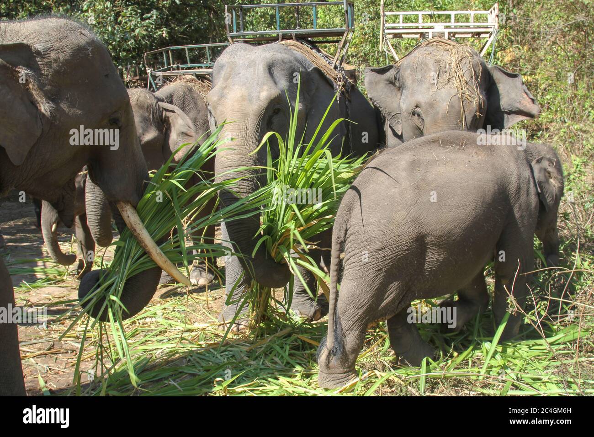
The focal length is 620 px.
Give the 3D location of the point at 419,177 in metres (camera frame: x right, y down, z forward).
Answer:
(0.66, -0.22, 3.33)

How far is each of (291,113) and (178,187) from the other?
1.04 metres

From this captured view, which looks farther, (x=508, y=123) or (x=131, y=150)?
(x=508, y=123)

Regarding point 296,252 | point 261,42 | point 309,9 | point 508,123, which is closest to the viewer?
point 296,252

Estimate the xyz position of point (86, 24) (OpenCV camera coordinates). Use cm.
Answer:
(-116, -107, 343)

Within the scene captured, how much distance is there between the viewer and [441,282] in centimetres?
345

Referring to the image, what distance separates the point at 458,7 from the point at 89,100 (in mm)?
9647

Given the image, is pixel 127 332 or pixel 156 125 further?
pixel 156 125

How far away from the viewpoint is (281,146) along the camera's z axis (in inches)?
147

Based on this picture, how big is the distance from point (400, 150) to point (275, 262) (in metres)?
1.06

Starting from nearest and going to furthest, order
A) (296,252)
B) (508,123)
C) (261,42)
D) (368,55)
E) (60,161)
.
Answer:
(60,161)
(296,252)
(508,123)
(261,42)
(368,55)

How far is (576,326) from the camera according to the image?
3.89 metres

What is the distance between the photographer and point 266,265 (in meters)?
3.83

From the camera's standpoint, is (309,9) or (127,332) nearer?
(127,332)

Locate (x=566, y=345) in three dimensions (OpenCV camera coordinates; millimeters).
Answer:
(1644, 777, 3783)

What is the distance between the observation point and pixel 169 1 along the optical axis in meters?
10.3

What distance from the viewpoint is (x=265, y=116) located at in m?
4.25

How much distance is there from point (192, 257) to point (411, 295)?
1244 mm

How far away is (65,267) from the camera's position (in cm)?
663

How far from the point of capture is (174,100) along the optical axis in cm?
664

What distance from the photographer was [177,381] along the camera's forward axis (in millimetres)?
3668

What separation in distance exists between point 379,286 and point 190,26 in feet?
28.8

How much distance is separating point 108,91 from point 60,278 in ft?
12.2
